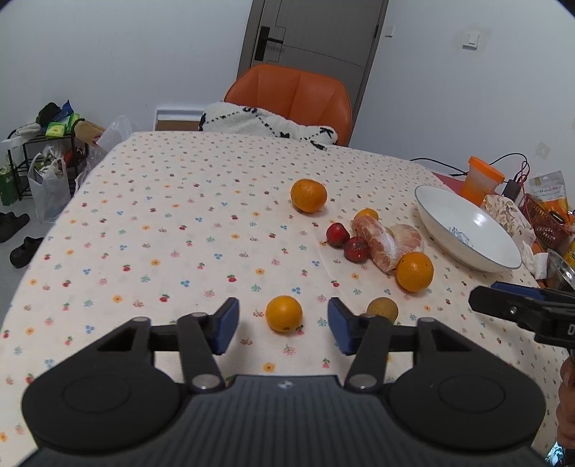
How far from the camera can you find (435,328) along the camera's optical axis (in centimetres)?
8.6

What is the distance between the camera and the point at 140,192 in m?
0.278

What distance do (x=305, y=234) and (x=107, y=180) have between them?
261mm

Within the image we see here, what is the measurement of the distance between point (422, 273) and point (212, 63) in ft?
5.439

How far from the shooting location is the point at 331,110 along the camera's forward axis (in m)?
0.884

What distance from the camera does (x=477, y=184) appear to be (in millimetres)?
490

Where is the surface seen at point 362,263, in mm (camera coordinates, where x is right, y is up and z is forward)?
(77, -23, 261)

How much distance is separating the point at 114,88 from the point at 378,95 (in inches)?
66.85

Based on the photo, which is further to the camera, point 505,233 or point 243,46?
point 243,46

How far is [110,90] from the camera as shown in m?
1.206

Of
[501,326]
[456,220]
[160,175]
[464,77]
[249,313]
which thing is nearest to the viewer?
[249,313]

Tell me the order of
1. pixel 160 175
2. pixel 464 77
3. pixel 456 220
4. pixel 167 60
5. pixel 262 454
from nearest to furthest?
pixel 262 454
pixel 160 175
pixel 456 220
pixel 464 77
pixel 167 60

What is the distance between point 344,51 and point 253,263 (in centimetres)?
180.7

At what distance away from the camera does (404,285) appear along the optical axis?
0.232 m

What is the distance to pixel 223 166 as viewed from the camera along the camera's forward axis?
1.225ft

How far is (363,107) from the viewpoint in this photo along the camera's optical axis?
5.470ft

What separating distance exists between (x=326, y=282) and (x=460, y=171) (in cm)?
112.0

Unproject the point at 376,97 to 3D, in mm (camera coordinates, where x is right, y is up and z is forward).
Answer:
(600, 948, 1523)

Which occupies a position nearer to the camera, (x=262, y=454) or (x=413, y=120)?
(x=262, y=454)

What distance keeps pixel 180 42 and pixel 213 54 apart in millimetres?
225

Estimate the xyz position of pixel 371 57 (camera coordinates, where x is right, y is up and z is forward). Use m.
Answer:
(0.593, 1.268, 1.476)

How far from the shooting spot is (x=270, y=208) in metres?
0.305
